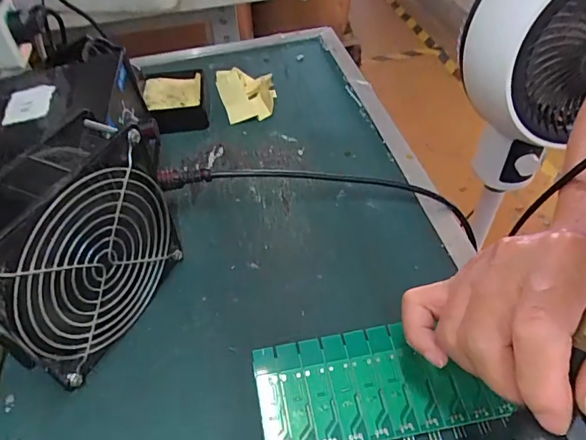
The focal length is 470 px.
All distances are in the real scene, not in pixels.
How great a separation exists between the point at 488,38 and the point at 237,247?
0.489 meters

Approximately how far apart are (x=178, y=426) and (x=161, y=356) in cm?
4.6

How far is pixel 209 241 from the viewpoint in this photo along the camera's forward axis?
1.172 ft

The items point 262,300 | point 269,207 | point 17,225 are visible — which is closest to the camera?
point 17,225

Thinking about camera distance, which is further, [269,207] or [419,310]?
[269,207]

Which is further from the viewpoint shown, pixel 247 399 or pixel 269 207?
pixel 269 207

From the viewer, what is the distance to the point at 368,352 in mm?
277

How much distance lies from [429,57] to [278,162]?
73.05 inches

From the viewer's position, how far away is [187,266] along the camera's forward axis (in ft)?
1.109

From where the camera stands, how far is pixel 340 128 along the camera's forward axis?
0.444 meters

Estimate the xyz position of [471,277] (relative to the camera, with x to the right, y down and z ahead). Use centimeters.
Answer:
(8.4, 2.7, 22.3)

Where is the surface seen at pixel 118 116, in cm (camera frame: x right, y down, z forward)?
(-12.8, -7.5, 34.5)

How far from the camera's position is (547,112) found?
0.589 m

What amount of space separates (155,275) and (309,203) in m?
0.134

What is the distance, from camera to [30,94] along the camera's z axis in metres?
0.340

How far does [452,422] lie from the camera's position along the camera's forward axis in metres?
0.253

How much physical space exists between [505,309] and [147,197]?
8.03 inches

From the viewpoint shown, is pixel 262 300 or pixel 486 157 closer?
pixel 262 300

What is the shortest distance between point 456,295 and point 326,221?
15.5cm

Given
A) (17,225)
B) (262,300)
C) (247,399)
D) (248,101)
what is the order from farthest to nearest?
(248,101) → (262,300) → (247,399) → (17,225)

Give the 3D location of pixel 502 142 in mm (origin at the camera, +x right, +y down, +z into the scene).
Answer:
(323, -119, 735)

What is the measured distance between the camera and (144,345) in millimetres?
297

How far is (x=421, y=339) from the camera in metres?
0.233
